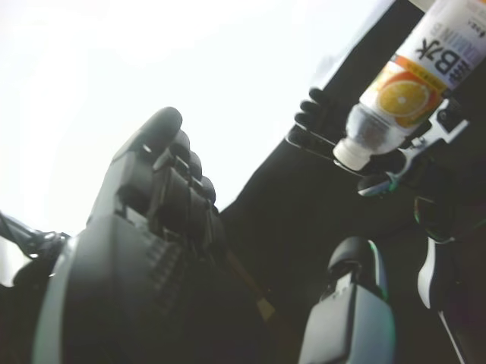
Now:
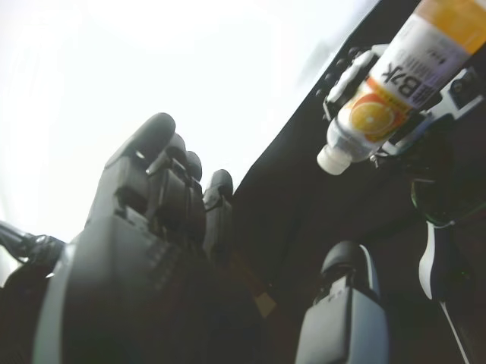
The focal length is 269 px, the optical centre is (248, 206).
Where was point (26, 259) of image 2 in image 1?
[35, 255]
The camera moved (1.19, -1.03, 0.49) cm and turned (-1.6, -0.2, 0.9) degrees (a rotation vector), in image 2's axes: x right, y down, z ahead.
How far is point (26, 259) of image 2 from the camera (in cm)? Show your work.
In image 1: (35, 255)
Lens distortion: too large to triangulate
Depth: about 33.5 cm
